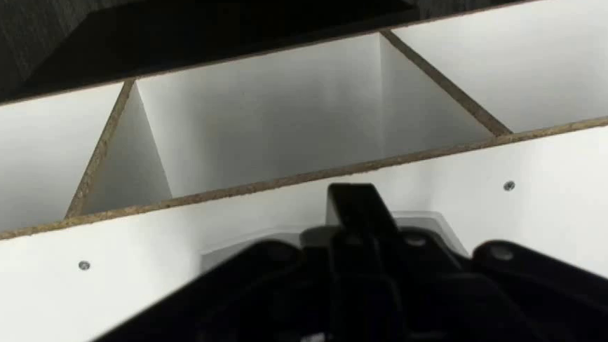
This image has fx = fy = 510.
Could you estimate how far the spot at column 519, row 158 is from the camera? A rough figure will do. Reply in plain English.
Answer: Along the camera's viewing axis, the spot at column 519, row 158 is 0.36 metres out.
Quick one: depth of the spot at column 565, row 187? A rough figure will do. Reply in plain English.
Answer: The scene depth at the spot at column 565, row 187 is 0.37 metres.
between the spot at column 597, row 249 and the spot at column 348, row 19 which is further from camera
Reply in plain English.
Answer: From the camera's viewpoint, the farther of the spot at column 597, row 249 and the spot at column 348, row 19 is the spot at column 348, row 19.
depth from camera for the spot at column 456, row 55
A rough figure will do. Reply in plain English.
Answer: Looking through the camera, the spot at column 456, row 55 is about 0.64 metres away.
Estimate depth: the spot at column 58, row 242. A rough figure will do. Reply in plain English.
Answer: In camera coordinates, the spot at column 58, row 242 has a depth of 0.34 metres.
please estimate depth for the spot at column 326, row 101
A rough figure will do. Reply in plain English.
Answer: The camera is separated from the spot at column 326, row 101 by 0.64 metres.
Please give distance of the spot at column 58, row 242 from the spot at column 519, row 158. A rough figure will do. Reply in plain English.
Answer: From the spot at column 58, row 242 to the spot at column 519, row 158 it is 0.32 metres.
